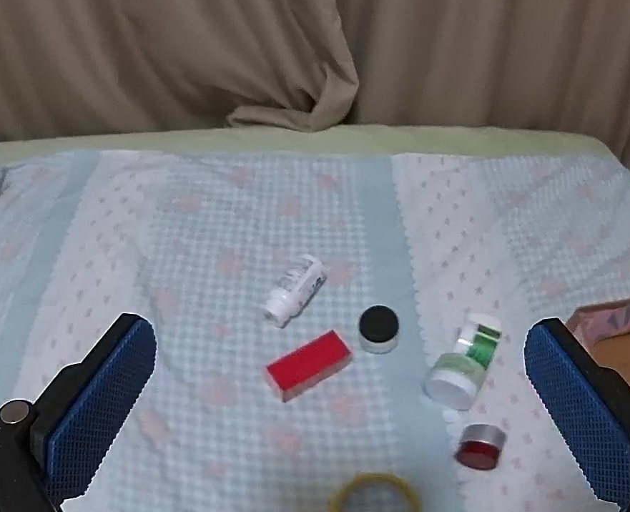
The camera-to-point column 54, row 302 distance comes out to 60.0 centimeters.
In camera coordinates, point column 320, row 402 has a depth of 53.0 centimeters.
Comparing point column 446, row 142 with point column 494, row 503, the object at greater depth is point column 446, row 142.
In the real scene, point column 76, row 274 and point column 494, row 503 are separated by 67.6 centimeters, point to point.
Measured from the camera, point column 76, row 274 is 63.8 centimeters away.
